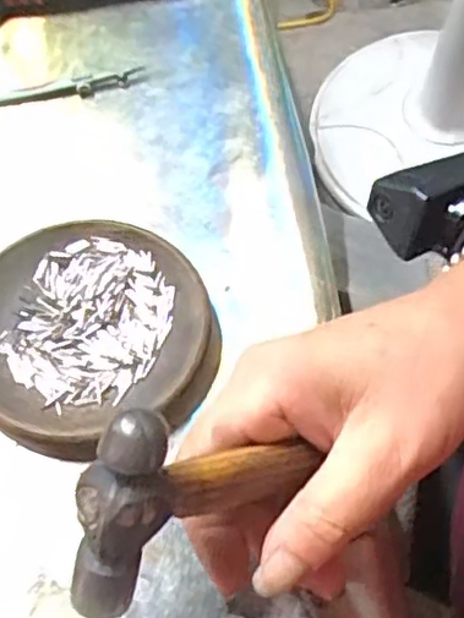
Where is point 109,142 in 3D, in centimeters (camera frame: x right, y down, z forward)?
(-6.8, -9.2, 41.1)

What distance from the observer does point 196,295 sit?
1.149 feet

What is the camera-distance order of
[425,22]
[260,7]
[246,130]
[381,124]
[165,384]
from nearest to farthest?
[165,384] → [246,130] → [260,7] → [381,124] → [425,22]

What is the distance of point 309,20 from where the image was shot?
1.228 m

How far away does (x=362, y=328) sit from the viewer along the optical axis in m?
0.238

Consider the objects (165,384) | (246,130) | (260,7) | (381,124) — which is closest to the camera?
(165,384)

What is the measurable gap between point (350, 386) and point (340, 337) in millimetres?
18

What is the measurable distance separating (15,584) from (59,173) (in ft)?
0.703

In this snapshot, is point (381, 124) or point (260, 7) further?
point (381, 124)

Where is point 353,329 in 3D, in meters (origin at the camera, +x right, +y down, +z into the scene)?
(0.039, 0.007, 0.238)

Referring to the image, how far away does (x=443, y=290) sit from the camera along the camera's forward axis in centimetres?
25.7

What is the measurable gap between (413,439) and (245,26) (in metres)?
0.313

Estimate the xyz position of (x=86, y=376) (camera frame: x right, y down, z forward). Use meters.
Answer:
(-0.067, 0.031, 0.338)

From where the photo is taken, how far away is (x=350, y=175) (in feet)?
3.368

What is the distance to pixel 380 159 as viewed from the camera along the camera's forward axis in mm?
1016

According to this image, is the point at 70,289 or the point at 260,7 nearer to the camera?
the point at 70,289

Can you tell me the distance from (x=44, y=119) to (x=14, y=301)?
12.0 centimetres

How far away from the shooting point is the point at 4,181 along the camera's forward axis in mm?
402

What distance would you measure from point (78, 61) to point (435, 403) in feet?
1.011

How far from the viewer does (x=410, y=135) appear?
40.59 inches

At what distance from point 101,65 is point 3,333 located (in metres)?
0.177

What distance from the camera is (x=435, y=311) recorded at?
9.59 inches

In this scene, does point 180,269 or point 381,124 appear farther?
point 381,124
